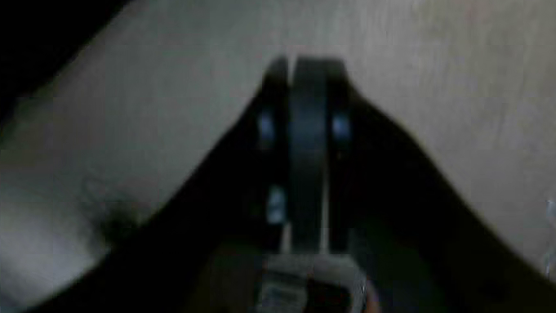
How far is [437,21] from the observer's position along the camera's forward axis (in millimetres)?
227

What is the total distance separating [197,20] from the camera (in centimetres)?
28.0

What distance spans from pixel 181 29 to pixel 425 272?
0.855 ft

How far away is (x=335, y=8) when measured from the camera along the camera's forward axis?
24.3cm

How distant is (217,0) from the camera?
0.869ft

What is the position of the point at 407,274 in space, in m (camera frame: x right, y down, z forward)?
(0.020, 0.018, 0.069)

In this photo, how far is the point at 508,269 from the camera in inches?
2.35

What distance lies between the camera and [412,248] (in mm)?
66

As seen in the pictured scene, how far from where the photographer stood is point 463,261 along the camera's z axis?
6.1 centimetres

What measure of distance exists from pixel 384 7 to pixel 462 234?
0.193 metres

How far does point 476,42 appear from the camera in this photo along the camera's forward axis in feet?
0.748

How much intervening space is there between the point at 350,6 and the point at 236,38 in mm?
77

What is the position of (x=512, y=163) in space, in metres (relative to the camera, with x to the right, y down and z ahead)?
(0.148, 0.005, 0.272)

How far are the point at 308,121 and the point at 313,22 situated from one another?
180 mm

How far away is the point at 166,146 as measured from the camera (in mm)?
376

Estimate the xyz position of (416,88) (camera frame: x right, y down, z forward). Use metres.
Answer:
(0.083, -0.040, 0.259)

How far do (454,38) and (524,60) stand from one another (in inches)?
1.52
